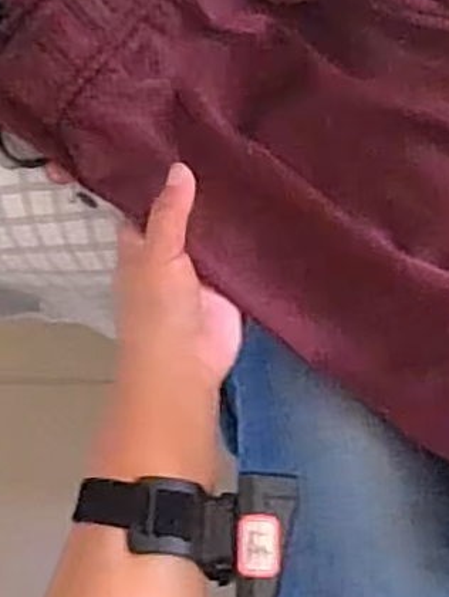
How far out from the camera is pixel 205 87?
0.516 metres

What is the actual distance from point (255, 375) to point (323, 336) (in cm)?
7.2

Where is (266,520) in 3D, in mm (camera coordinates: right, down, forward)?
(21, 109, 423)

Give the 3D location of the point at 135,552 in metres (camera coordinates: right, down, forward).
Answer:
(-0.039, 0.115, 0.395)

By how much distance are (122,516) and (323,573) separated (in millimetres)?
166

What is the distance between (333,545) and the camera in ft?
1.681

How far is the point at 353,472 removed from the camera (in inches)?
20.27

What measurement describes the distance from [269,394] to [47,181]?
0.633ft

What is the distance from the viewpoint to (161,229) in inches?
18.44

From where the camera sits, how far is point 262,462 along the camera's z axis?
558 mm

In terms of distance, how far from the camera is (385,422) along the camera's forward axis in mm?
515

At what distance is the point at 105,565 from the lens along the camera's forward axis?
0.392m

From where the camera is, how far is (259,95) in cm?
52.1

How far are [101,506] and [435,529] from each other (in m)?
0.210

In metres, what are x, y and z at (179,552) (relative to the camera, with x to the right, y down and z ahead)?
(-0.020, 0.117, 0.401)

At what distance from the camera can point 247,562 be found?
41.5cm

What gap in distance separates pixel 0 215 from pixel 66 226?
4.4 cm
